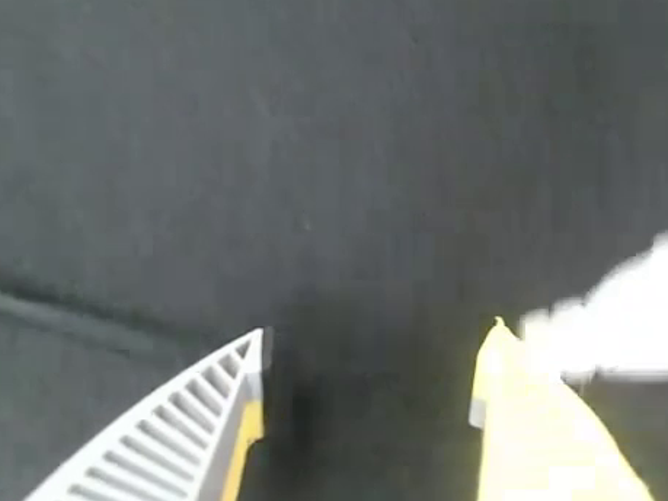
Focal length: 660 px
How far does the camera sit from the surface at <563, 366>?
Roughly 0.150 m.
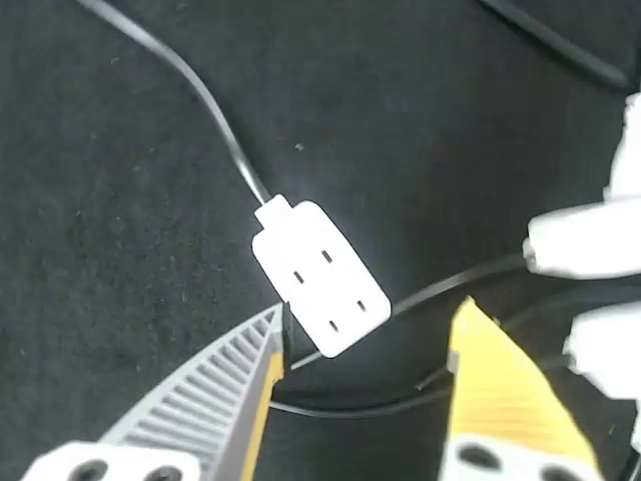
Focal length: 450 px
How far does the camera sit from the white socket at pixel <318, 279>?
Roughly 0.165 m.
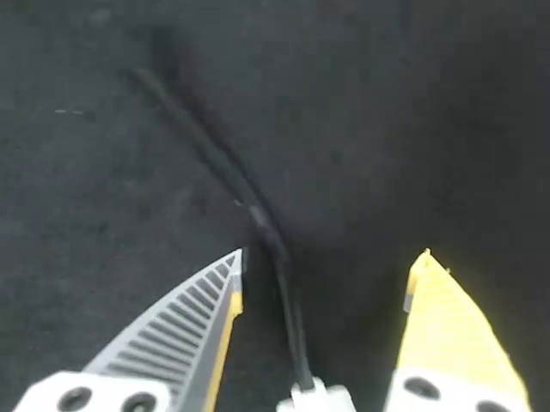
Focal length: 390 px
How far does the camera sit from the surface at <229, 361>?
Roughly 0.138 m.
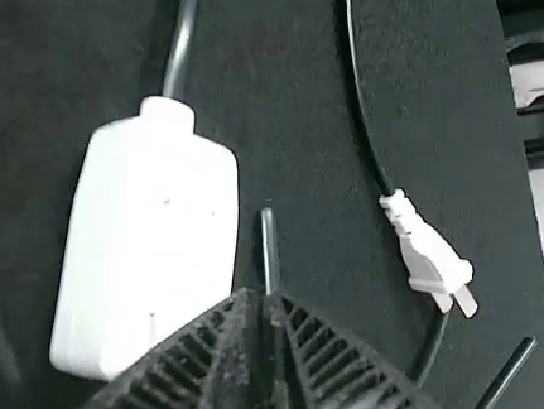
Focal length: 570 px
How far does the camera sit from the surface at <25, 342>?
Roughly 0.110 m.
